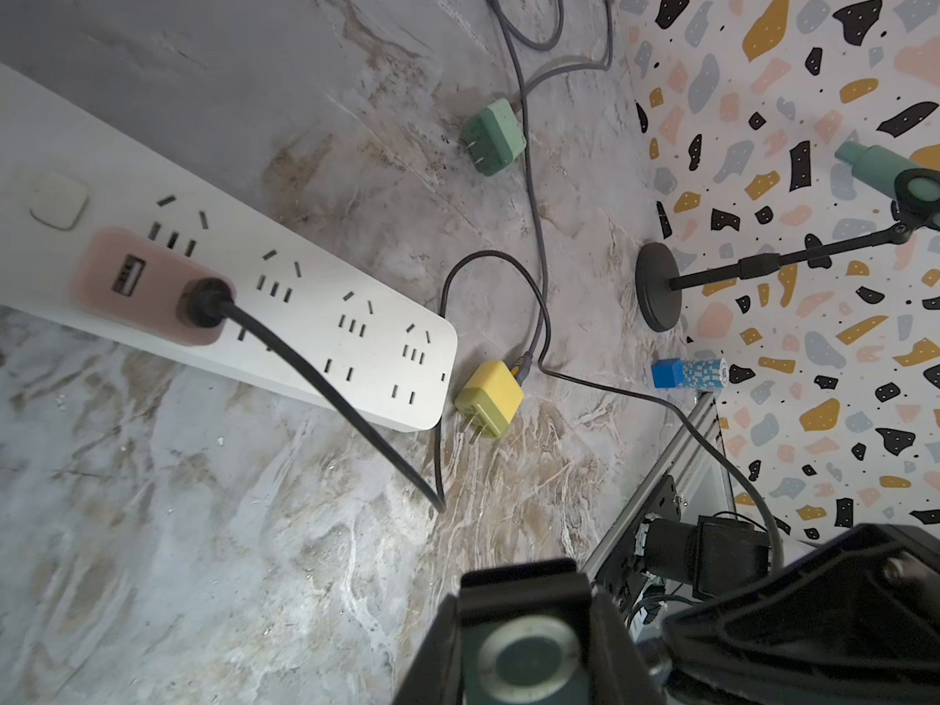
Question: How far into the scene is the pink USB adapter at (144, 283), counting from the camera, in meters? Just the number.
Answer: 0.14

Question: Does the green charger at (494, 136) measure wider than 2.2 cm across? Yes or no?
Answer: Yes

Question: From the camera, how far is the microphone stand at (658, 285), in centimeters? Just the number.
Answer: 58

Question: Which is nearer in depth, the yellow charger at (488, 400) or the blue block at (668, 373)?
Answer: yellow charger

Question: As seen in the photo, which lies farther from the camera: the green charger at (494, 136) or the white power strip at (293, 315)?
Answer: green charger

